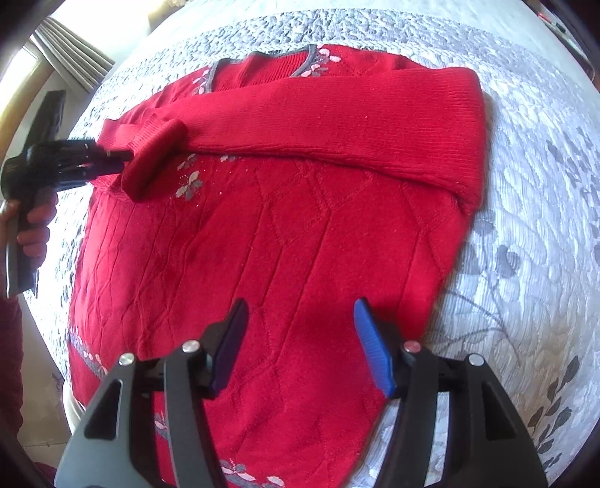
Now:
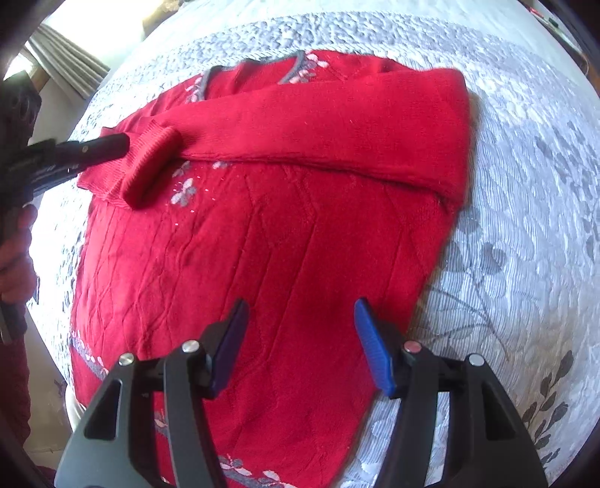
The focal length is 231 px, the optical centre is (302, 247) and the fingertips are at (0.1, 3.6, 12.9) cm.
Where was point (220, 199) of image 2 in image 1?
[228, 193]
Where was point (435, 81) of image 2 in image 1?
[449, 80]
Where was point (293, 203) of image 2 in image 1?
[306, 199]
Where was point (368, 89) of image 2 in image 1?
[382, 85]
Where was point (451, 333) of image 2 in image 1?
[465, 337]
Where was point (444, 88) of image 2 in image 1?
[459, 87]
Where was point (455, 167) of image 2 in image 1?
[471, 167]
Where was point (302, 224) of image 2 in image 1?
[315, 221]
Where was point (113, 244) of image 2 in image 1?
[114, 238]
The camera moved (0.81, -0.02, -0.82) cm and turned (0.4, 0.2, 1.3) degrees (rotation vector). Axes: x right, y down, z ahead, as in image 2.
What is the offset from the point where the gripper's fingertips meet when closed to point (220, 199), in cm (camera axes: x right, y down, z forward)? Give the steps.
In image 1: (228, 193)
Lens distortion: small
With the camera's turn undone = (228, 193) rotated by (-0.4, -0.2, -1.3) degrees = (226, 196)
Disparity in x = 226 - 220 = 6 px, too small to triangulate
Depth by eye ≈ 19.8 cm
Right of the camera ≈ -7.5 cm
Down from the camera ≈ -4.4 cm
From the fingertips = (right, down, depth) - fingertips = (-7.5, -4.4, 19.8) - (0.1, 3.6, 12.9) = (-7.6, -8.0, 6.9) cm
Would the fingertips close on that exact spot? no
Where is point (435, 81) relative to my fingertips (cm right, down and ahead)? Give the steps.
In image 1: (449, 80)
Lens distortion: too large to triangulate
Depth by eye ≈ 14.9 cm
Right of the camera ≈ 12.7 cm
Down from the camera ≈ -15.8 cm
From the fingertips = (right, down, depth) - fingertips = (12.7, -15.8, 14.9) - (0.1, 3.6, 12.9) = (12.6, -19.4, 2.0) cm
Would the fingertips close on that exact spot? no
